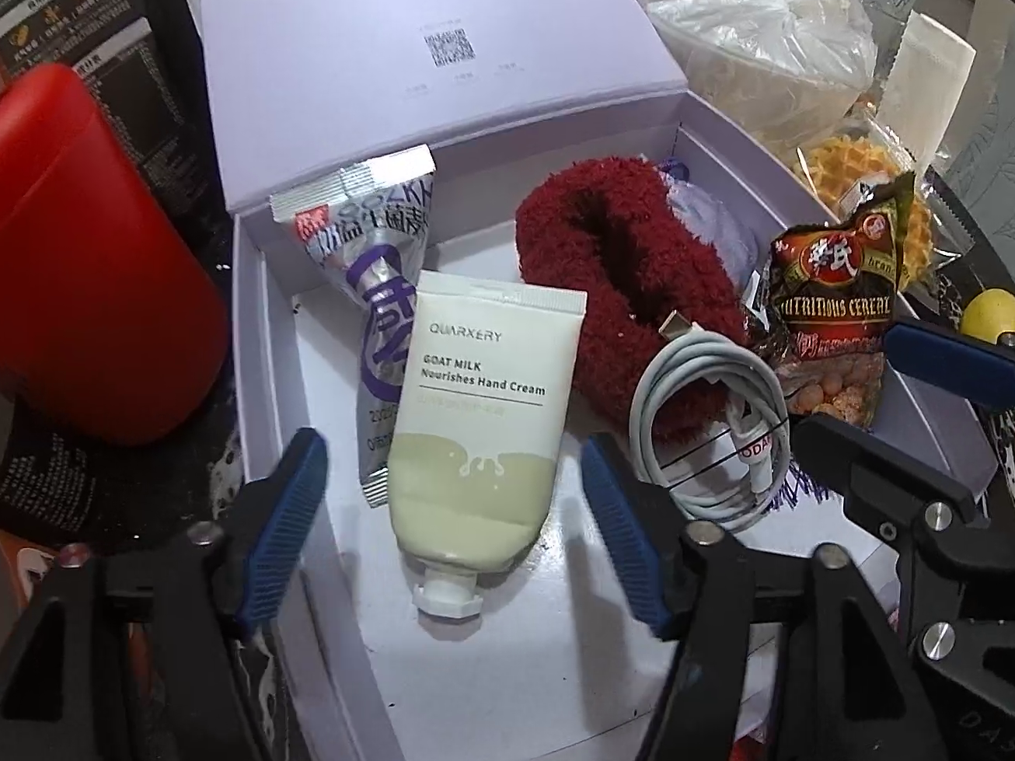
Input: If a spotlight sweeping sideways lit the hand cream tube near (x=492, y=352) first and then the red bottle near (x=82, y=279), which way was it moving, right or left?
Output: left
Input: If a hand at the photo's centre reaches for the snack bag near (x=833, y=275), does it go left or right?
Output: right
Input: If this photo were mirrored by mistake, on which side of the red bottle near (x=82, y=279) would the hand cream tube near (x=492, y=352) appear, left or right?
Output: left
